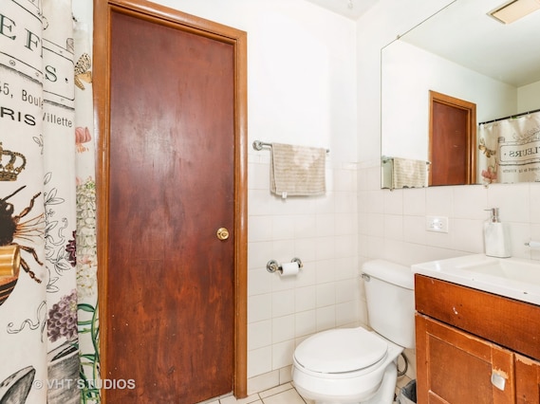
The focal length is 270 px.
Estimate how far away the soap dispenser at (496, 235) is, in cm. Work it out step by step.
Edge pixels: (493, 207), (497, 257)
True size ~ 21.1 cm
Apparent size = sqrt((497 - 493)**2 + (257 - 207)**2) = 50 px
Depth = focal length * true size / apparent size = 270 * 21.1 / 50 = 113.9 cm
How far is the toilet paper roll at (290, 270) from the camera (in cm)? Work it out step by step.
Edge pixels: (281, 268), (299, 268)
True size ~ 10.4 cm
Apparent size = 299 - 281 = 18 px
Depth = focal length * true size / apparent size = 270 * 10.4 / 18 = 156.0 cm
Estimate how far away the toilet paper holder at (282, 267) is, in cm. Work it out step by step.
Edge pixels: (266, 269), (302, 265)
True size ~ 21.0 cm
Apparent size = sqrt((302 - 266)**2 + (269 - 265)**2) = 36 px
Depth = focal length * true size / apparent size = 270 * 21.0 / 36 = 157.5 cm
